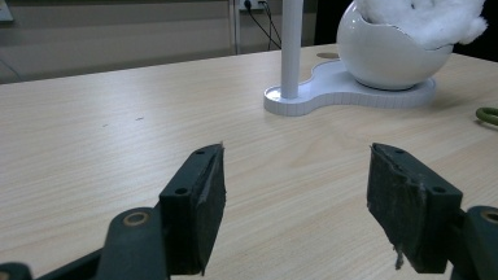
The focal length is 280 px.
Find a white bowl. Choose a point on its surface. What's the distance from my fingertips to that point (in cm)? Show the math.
Where the fingertips would meet: at (298, 162), depth ≈ 11.4 cm
White bowl: at (383, 52), depth ≈ 30.1 cm
Ahead = object depth - fingertip depth = 30.1 - 11.4 = 18.7 cm
Right of the fingertips ≈ 10.7 cm
Down from the fingertips ≈ -10.6 cm
Straight-line distance = sqrt(ahead^2 + right^2 + down^2) = sqrt(18.7^2 + 10.7^2 + (-10.6)^2) = 24.0 cm
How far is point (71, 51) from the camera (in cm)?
122.5
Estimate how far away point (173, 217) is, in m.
0.070
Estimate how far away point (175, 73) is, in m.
0.426
